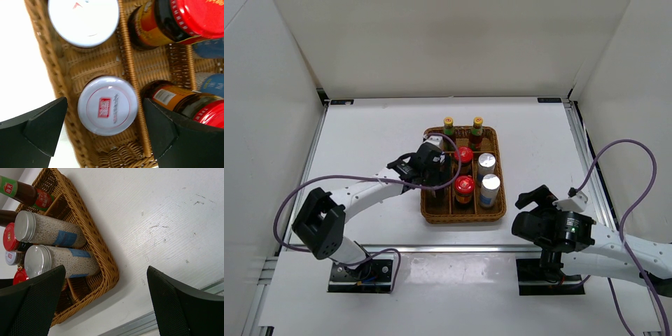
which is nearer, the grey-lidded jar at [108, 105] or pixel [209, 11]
Pixel [209, 11].
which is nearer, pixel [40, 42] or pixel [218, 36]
Pixel [218, 36].
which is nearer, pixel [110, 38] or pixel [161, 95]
Pixel [161, 95].
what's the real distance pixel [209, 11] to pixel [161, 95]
111 mm.
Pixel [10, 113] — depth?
224 mm.
